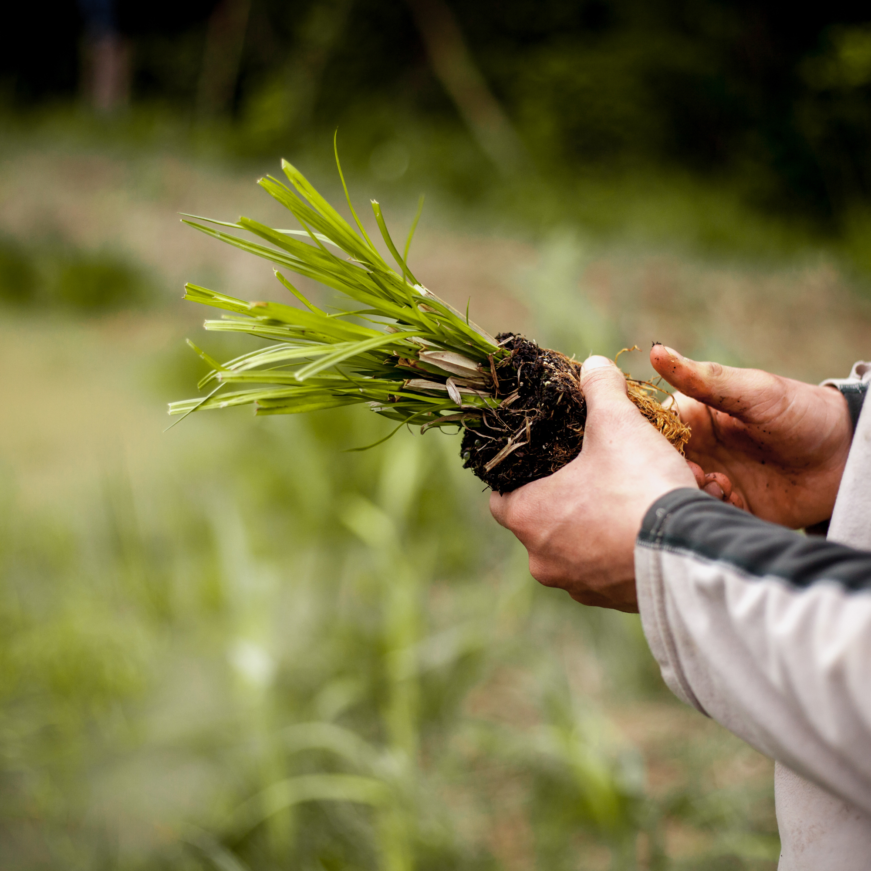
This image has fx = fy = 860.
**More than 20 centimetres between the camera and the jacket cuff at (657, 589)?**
Yes.

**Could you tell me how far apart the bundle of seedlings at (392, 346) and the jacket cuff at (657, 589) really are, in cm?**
roughly 18 centimetres

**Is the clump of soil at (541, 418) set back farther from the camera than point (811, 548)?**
Yes.

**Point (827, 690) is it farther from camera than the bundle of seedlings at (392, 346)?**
No.

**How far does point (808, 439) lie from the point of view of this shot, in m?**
Somewhere near 0.46 metres.

